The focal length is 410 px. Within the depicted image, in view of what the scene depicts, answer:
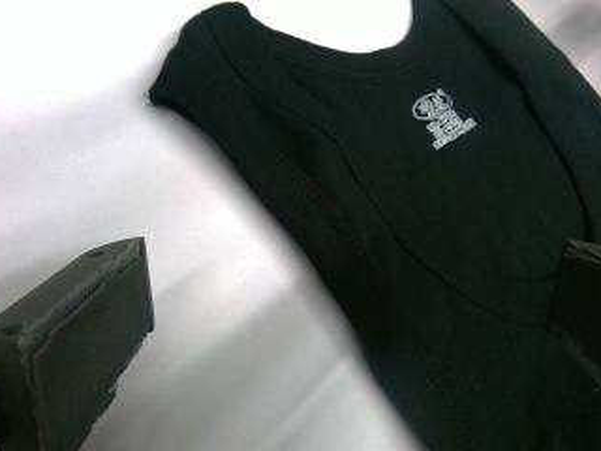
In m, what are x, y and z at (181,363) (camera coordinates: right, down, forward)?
(-0.032, 0.037, 0.111)

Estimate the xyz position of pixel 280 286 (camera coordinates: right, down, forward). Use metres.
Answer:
(-0.006, 0.019, 0.127)

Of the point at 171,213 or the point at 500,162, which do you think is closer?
the point at 171,213

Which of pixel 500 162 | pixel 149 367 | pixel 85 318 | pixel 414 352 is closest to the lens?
pixel 85 318

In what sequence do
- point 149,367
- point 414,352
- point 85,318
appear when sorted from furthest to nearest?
1. point 414,352
2. point 149,367
3. point 85,318

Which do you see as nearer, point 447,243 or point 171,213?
point 171,213

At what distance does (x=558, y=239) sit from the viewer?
0.560ft

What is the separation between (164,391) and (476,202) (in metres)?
0.131

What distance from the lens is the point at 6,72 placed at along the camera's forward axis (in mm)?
123

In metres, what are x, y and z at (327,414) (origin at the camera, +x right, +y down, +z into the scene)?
(0.008, 0.055, 0.118)

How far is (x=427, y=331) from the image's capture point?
5.29 inches

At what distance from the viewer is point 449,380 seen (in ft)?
0.429

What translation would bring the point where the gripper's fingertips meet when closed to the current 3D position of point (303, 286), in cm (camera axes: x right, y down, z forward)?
(-1.2, 1.2, 1.6)

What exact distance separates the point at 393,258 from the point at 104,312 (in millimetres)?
96

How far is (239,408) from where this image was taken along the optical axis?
0.111 meters

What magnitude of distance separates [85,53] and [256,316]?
10.1cm

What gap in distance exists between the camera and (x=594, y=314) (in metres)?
0.077

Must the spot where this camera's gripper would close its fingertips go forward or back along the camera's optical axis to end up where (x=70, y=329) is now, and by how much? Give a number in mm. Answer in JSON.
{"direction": "back", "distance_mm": 51}

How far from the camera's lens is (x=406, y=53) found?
7.12 inches

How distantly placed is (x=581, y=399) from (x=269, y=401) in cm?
11.1

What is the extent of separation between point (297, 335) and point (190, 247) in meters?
0.042

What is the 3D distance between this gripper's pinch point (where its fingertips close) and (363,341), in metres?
0.032

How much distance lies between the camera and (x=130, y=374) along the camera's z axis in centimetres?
10.6

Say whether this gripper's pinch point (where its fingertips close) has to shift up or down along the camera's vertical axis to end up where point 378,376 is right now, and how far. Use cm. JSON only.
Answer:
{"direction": "down", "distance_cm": 4.0}

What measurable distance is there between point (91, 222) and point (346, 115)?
3.76 inches

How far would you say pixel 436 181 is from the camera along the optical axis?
6.27 inches
